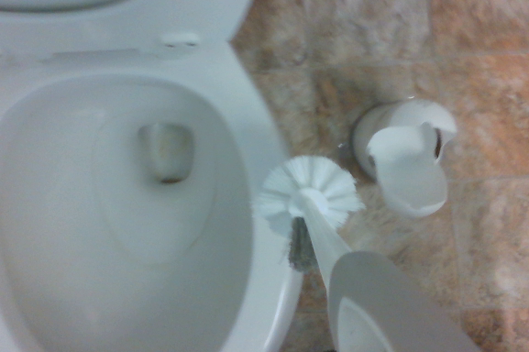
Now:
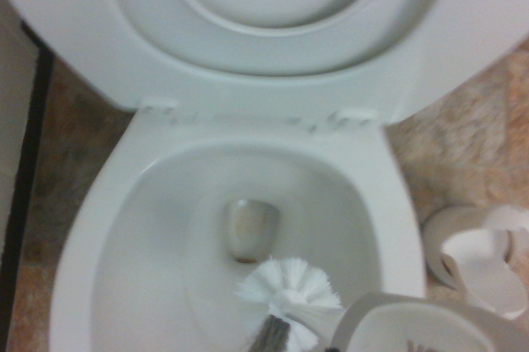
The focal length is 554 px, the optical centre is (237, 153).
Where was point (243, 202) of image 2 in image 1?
[158, 125]
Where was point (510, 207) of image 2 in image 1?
[412, 104]
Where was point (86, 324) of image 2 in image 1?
out of view
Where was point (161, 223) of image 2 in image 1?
[58, 158]
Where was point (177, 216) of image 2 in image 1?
[76, 150]
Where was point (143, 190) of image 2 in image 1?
[16, 130]
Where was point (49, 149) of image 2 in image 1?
out of view
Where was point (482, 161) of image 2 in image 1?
[406, 57]
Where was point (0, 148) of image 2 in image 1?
out of view
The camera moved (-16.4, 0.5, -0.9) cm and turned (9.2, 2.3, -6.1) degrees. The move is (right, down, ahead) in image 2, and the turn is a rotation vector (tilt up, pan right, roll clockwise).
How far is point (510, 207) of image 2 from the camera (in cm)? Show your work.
Same point in image 1: (412, 104)
Lens distortion: small
With the camera's turn undone = (412, 104) rotated by (-9.2, -2.3, 6.1) degrees = (387, 211)
Shift in x = 387 - 510 = -123 px
Pixels from centre = 387 - 237 = 150 px
Depth = (focal length * move right - pixels from centre * move ahead) / shift = (554 * (-16.4) - 150 * (-0.9)) / (-123) = (-9085.6 - (-135)) / (-123) = -8950.6 / (-123) = 72.8 cm
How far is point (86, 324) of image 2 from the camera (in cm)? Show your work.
Same point in image 1: out of view, so can't triangulate
Depth ≈ 54.8 cm
